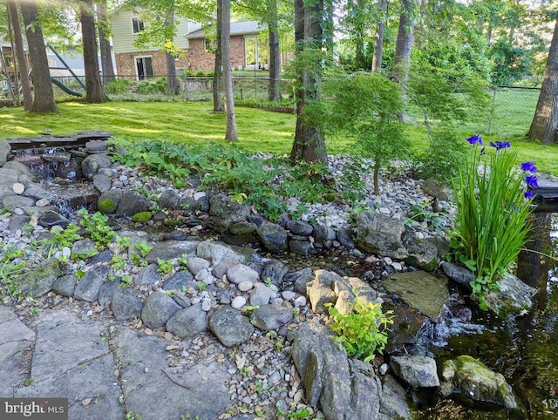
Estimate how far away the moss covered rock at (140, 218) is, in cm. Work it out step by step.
Endpoints: (132, 218), (151, 216)
True size ~ 22.1 cm
Apparent size = sqrt((151 - 132)**2 + (218 - 216)**2) = 19 px
Focal length ~ 390 px
Depth = focal length * true size / apparent size = 390 * 22.1 / 19 = 453.6 cm
